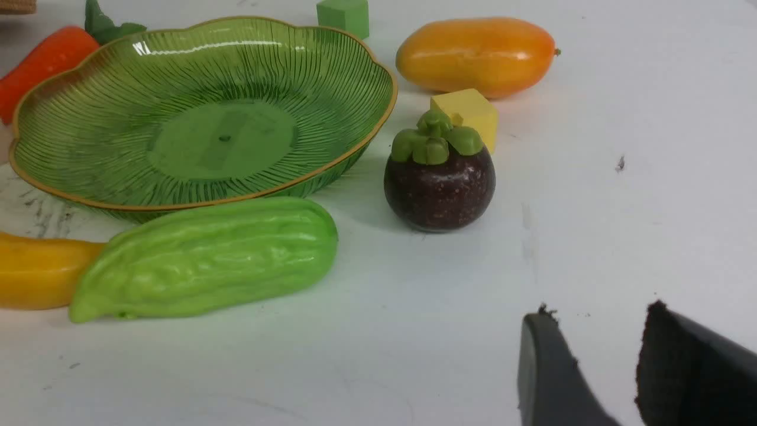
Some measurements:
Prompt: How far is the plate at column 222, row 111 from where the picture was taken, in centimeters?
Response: 40.0 cm

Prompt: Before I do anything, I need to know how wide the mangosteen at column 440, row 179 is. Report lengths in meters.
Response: 0.060 m

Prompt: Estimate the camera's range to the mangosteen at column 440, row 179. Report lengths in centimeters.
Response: 27.8 cm

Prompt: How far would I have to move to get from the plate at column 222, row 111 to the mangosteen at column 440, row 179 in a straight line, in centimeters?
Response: 20.4 cm

